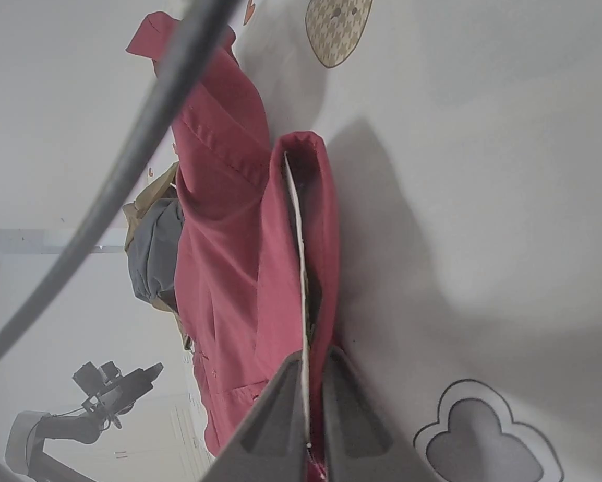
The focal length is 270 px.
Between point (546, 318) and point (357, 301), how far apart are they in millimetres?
67

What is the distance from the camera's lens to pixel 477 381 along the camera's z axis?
0.203 ft

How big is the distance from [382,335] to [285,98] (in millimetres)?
143

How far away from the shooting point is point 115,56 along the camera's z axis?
0.749 metres

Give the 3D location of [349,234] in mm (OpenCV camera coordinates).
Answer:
(20, -2, 109)

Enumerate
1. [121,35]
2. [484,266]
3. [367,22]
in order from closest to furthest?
[484,266]
[367,22]
[121,35]

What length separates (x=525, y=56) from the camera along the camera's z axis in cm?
4.2

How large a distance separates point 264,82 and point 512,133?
7.24 inches

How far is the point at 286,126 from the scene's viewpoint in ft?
0.502

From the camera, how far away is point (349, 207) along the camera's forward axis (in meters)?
0.108

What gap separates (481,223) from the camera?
0.061 meters

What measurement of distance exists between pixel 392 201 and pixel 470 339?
0.163ft

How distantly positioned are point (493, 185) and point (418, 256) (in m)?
0.032

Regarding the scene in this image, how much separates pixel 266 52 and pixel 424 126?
169 millimetres

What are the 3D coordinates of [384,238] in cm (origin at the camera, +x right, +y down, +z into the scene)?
(2.9, 0.0, 9.2)

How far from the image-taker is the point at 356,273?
0.105 meters

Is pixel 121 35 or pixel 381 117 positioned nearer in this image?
pixel 381 117

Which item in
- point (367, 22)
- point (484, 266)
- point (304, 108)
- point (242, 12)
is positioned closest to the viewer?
point (484, 266)

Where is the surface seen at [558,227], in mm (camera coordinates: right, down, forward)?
(55, -2, 43)

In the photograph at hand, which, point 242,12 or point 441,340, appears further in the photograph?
point 242,12

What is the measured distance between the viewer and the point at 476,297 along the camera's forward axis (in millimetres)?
63

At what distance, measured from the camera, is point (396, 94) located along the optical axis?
0.080 meters

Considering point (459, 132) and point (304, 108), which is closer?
point (459, 132)
